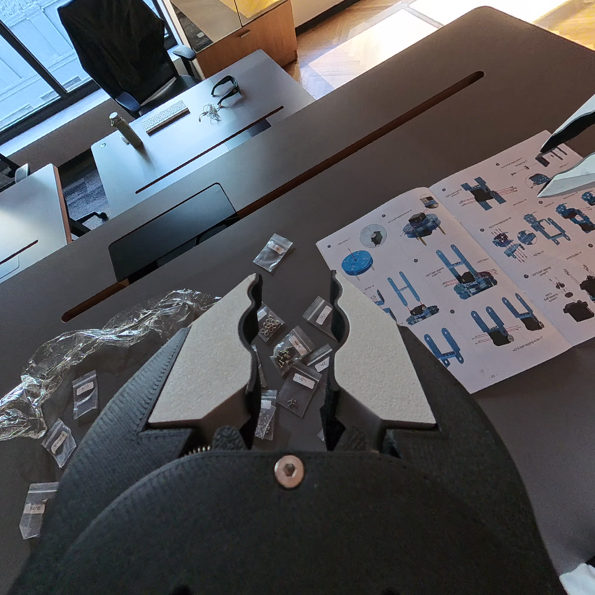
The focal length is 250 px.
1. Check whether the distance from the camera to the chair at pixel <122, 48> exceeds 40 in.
yes
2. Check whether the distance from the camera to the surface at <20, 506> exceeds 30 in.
no
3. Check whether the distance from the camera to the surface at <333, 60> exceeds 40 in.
yes
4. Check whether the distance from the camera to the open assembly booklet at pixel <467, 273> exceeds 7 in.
yes
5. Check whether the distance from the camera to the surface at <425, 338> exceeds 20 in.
no
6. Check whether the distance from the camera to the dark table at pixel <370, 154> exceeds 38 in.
no
